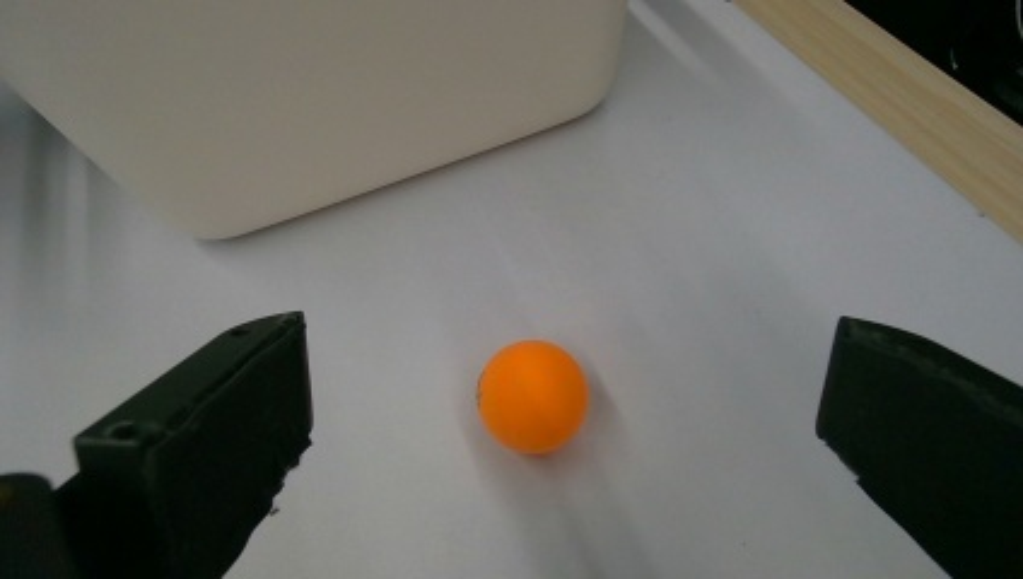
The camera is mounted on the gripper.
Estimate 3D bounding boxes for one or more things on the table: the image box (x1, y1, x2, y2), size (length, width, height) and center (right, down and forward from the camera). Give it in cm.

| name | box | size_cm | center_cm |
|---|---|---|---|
| orange ball | [478, 340, 589, 454] | [3.7, 3.5, 3.6] | [0.7, 4.2, 19.1] |

